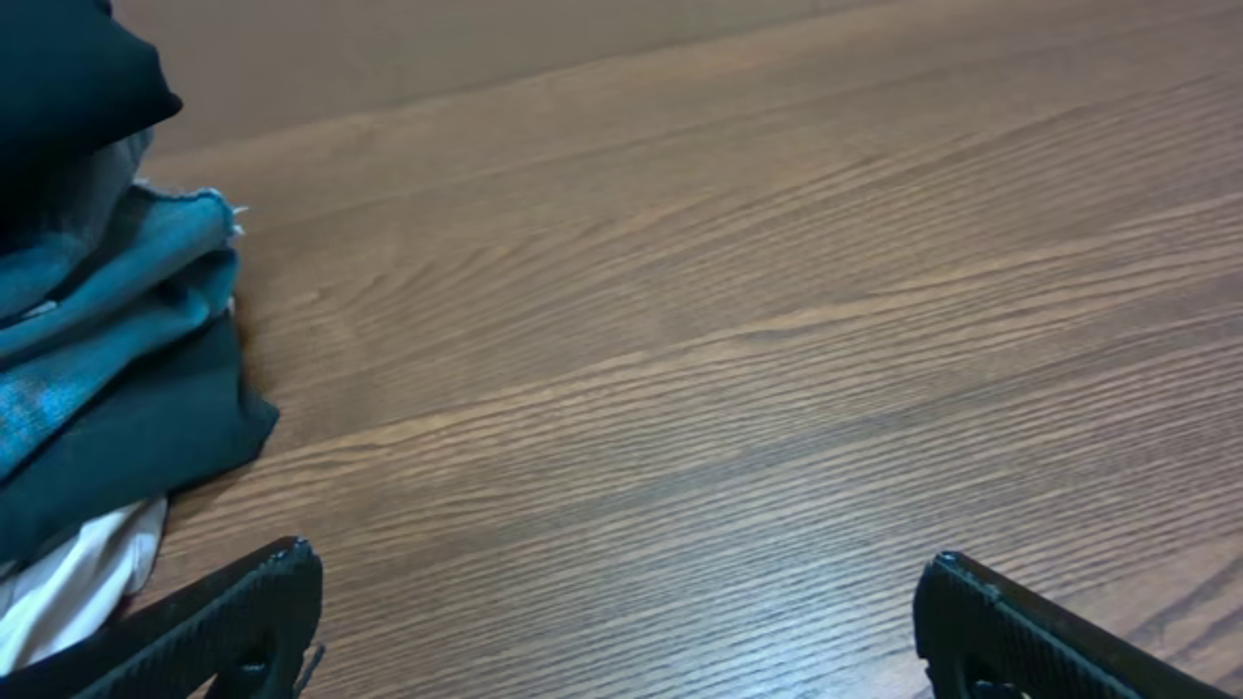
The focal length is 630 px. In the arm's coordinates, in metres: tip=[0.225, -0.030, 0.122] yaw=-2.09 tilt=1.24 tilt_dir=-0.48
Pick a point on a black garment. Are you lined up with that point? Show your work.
Black garment: pixel (175, 426)
Where the gripper would land if lowered vertically: below the image
Error right in the image: about -0.195 m
Error up in the image: about 0.116 m
Image right, in the arm's axes = (cos(yaw), sin(yaw)) = (cos(-2.09), sin(-2.09)) = (-0.496, -0.868)
Image up, in the arm's axes = (-sin(yaw), cos(yaw)) = (0.868, -0.496)
Move = error right * image right + error up * image up = -0.195 * (-0.496, -0.868) + 0.116 * (0.868, -0.496) = (0.197, 0.112) m
Target = tip + move = (0.225, -0.030) + (0.197, 0.112) = (0.422, 0.082) m
Length of the move = sqrt(0.197^2 + 0.112^2) = 0.227 m
Lined up (within 0.02 m)? 0.227 >= 0.02, so no
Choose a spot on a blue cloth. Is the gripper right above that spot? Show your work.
Blue cloth: pixel (148, 290)
Where the gripper would land if lowered vertically: below the image
Error right in the image: about -0.219 m
Error up in the image: about 0.171 m
Image right, in the arm's axes = (cos(yaw), sin(yaw)) = (cos(-2.09), sin(-2.09)) = (-0.496, -0.868)
Image up, in the arm's axes = (-sin(yaw), cos(yaw)) = (0.868, -0.496)
Move = error right * image right + error up * image up = -0.219 * (-0.496, -0.868) + 0.171 * (0.868, -0.496) = (0.257, 0.105) m
Target = tip + move = (0.225, -0.030) + (0.257, 0.105) = (0.482, 0.075) m
Length of the move = sqrt(0.257^2 + 0.105^2) = 0.278 m
Lined up (within 0.02 m)? 0.278 >= 0.02, so no
